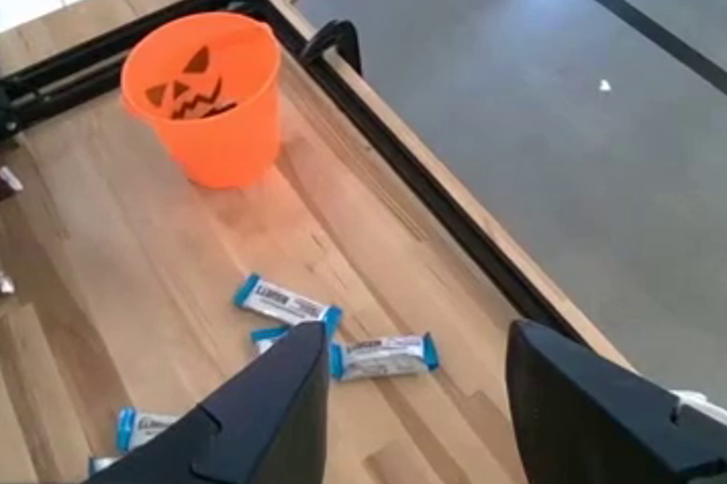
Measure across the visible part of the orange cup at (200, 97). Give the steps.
Actual size: about 16.7 cm
Opposite edges: (200, 15), (200, 182)
Size in the image = 182 - 15 = 167 px
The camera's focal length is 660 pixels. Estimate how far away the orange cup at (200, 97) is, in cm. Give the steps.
Distance = focal length * actual size / size in the image = 660 * 16.7 / 167 = 66.0 cm
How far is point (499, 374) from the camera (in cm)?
55.0
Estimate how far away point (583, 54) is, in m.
2.00
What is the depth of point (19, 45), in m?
0.81
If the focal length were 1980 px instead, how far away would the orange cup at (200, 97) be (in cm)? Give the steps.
Distance = focal length * actual size / size in the image = 1980 * 16.7 / 167 = 198.0 cm
